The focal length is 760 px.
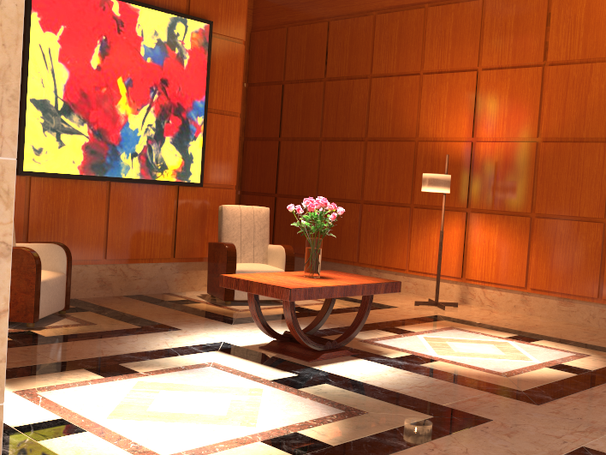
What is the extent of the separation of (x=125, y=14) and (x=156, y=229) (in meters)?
2.12

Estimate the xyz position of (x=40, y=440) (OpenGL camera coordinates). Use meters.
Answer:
(-1.15, -0.93, -3.35)

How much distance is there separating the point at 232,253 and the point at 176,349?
7.06 feet

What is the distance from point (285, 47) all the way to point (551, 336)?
5843 millimetres

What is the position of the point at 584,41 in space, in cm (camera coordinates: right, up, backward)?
(286, 189, -764)

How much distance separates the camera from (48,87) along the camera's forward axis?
677 centimetres

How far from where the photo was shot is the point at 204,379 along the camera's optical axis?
180 inches

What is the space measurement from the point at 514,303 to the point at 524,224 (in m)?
0.87

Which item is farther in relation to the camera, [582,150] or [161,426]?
[582,150]

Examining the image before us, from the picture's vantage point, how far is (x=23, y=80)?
6598 millimetres

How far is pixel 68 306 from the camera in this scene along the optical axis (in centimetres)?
637

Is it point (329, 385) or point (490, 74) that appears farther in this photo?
point (490, 74)

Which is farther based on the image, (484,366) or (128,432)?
(484,366)

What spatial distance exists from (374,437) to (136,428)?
1132mm

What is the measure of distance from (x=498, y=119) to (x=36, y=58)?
15.7 ft

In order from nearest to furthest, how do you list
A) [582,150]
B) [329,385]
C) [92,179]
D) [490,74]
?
[329,385], [92,179], [582,150], [490,74]

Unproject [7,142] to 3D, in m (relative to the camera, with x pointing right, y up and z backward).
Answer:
(-0.71, 0.20, -1.83)

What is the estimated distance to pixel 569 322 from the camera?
7729mm

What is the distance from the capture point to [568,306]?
778 cm

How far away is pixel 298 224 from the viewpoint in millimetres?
5547

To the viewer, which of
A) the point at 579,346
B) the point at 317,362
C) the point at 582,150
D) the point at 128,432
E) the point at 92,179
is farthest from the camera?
the point at 582,150

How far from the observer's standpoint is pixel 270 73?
1095cm

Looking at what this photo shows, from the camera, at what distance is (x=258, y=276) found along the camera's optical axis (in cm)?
541
